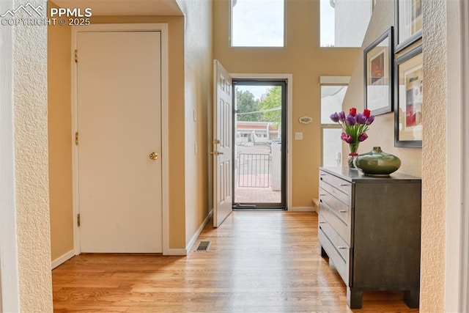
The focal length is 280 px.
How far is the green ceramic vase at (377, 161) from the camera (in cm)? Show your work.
Edge pixels: (352, 162), (401, 162)
Real size ≈ 31.5 cm
Size in pixels = 401 − 352 = 49 px
Distance from the camera = focal length × real size ÷ size in pixels = 280 × 31.5 ÷ 49 = 180.0 cm
